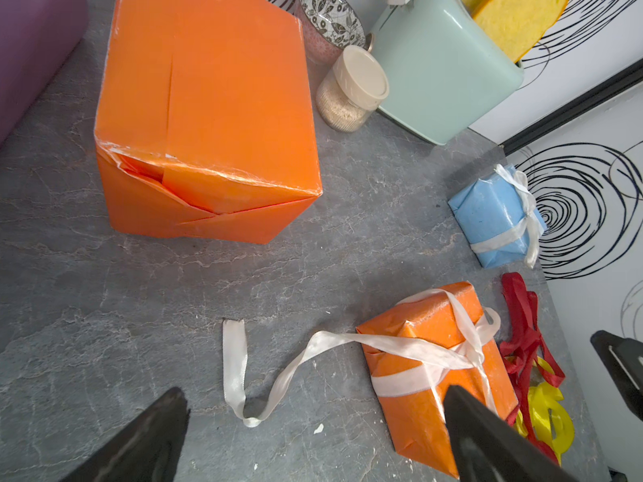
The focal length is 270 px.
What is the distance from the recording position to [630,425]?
1.782ft

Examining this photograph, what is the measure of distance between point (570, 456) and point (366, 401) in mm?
455

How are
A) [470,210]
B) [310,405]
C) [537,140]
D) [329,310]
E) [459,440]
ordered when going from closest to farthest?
1. [459,440]
2. [310,405]
3. [329,310]
4. [470,210]
5. [537,140]

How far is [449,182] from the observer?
542mm

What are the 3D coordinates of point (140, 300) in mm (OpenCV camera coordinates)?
(-147, 45, 213)

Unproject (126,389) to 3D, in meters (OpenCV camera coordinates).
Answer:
(-0.143, 0.102, 0.192)

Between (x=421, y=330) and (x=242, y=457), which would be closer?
(x=242, y=457)

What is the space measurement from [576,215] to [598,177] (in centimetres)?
8.7

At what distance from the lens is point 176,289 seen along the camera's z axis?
0.229 m

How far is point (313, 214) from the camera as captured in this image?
334 millimetres

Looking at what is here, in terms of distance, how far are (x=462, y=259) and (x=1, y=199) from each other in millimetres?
563

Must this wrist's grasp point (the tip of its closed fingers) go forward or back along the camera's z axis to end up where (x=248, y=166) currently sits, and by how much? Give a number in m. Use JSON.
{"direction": "forward", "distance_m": 0.083}

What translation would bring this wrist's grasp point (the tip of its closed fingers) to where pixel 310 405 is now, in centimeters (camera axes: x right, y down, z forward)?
(-0.9, 9.9, 16.6)

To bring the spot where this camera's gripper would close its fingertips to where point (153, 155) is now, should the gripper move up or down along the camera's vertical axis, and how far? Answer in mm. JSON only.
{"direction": "up", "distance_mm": 95}

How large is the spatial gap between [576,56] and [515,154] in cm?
25.4

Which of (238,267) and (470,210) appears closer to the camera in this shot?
(238,267)

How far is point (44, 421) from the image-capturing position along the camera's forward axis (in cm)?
16.6

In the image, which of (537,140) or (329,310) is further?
(537,140)

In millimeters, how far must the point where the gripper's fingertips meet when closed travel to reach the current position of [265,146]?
153

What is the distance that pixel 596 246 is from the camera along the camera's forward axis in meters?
0.622

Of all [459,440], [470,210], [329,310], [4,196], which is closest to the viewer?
[459,440]

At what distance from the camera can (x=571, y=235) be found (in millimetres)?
662

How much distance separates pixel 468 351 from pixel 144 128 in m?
0.317

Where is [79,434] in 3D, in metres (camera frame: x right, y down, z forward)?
(-0.161, 0.120, 0.172)

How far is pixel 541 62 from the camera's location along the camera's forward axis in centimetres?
57.4

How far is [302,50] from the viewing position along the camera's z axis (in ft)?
0.807

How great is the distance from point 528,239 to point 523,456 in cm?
48.5
